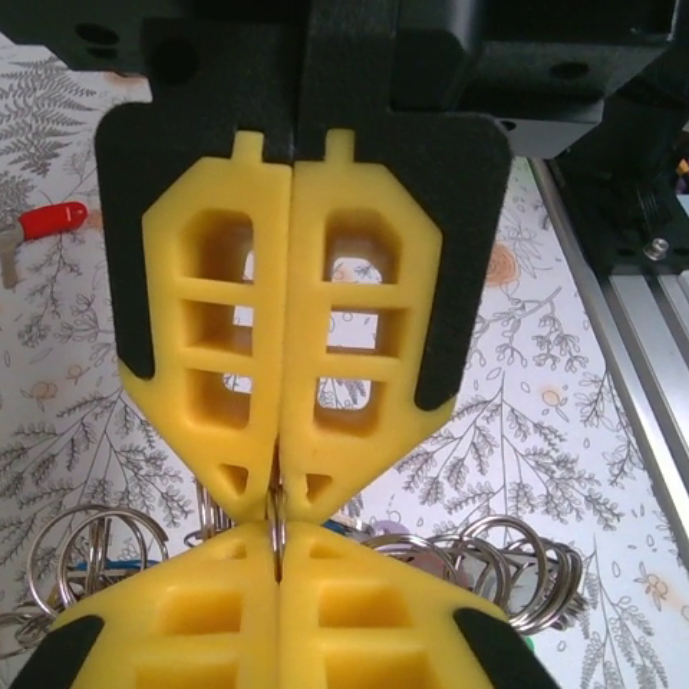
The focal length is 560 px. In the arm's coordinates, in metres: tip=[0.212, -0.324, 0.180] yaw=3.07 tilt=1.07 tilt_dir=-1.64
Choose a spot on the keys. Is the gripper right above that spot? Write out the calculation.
Keys: pixel (36, 227)
Where the gripper would land: (286, 663)
Offset right in the picture ≈ -0.153 m
Offset up in the picture ≈ 0.245 m
Picture right, in the arm's axes = (cos(yaw), sin(yaw)) = (cos(3.07), sin(3.07)) = (-0.997, 0.072)
Picture up, in the arm's axes = (-sin(yaw), cos(yaw)) = (-0.072, -0.997)
Move = offset right · picture right + offset up · picture up = -0.153 · (-0.997, 0.072) + 0.245 · (-0.072, -0.997) = (0.135, -0.255) m
Target = tip + move = (0.212, -0.324) + (0.135, -0.255) = (0.347, -0.579) m
Length of the move = √(0.135² + (-0.255)²) = 0.289 m
Lined up (within 0.02 m)? 0.289 ≥ 0.02, so no
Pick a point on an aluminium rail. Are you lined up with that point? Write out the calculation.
Aluminium rail: pixel (658, 330)
Where the gripper would land: (286, 663)
Offset right in the picture ≈ 0.219 m
Offset up in the picture ≈ 0.165 m
Picture right, in the arm's axes = (cos(yaw), sin(yaw)) = (cos(3.07), sin(3.07)) = (-0.997, 0.072)
Picture up, in the arm's axes = (-sin(yaw), cos(yaw)) = (-0.072, -0.997)
Move = offset right · picture right + offset up · picture up = 0.219 · (-0.997, 0.072) + 0.165 · (-0.072, -0.997) = (-0.230, -0.149) m
Target = tip + move = (0.212, -0.324) + (-0.230, -0.149) = (-0.018, -0.473) m
Length of the move = √((-0.230)² + (-0.149)²) = 0.274 m
Lined up (within 0.02 m)? 0.274 ≥ 0.02, so no
